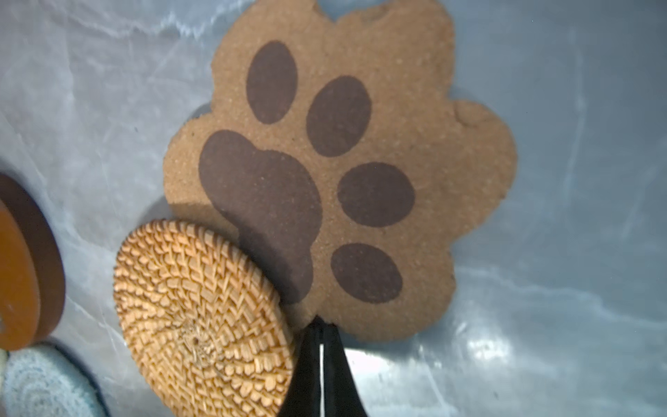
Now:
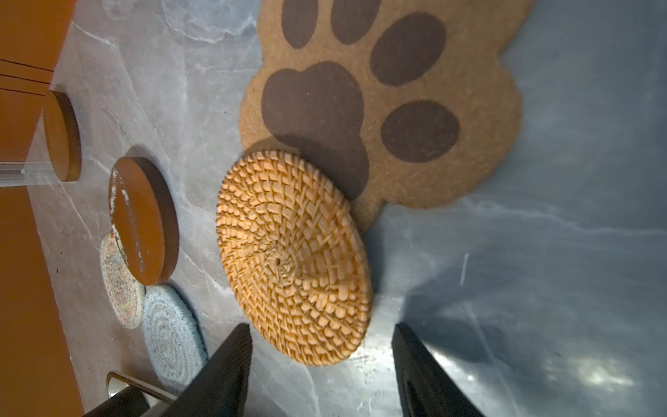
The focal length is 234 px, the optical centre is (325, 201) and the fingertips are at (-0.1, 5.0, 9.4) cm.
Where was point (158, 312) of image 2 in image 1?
[31, 384]
